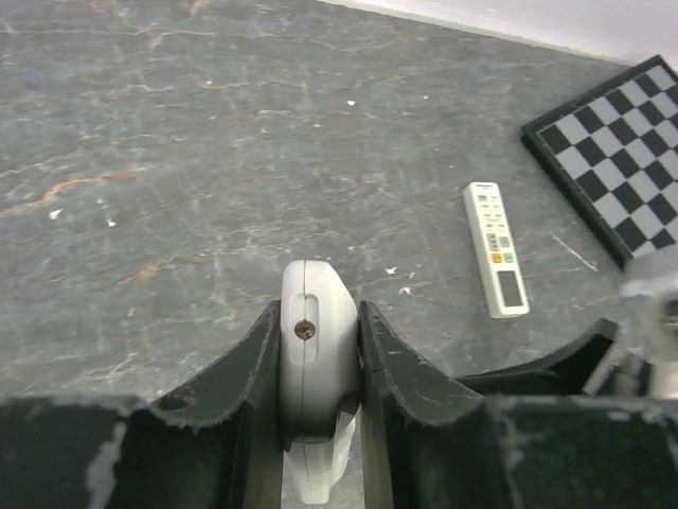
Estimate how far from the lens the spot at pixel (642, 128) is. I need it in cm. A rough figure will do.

It's roughly 61 cm from the lens.

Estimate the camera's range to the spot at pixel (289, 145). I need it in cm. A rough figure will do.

About 48 cm from the camera.

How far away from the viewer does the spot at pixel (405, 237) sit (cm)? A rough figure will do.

About 48 cm.

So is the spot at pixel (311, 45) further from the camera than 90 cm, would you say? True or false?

False.

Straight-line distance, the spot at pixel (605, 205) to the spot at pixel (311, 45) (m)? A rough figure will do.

The distance is about 0.39 m.

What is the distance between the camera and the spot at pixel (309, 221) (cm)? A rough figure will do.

Looks like 46 cm.

